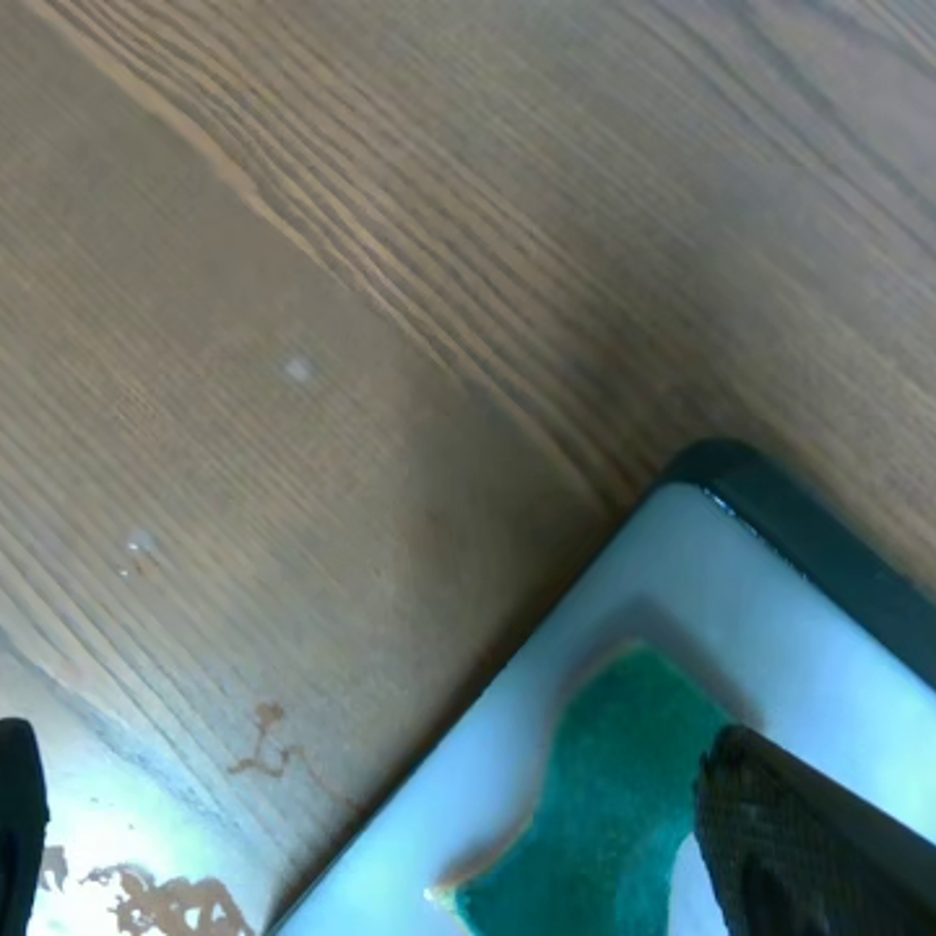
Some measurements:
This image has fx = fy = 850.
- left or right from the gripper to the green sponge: right
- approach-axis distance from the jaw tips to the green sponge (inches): 4.6
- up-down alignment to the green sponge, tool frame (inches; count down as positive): +6.7
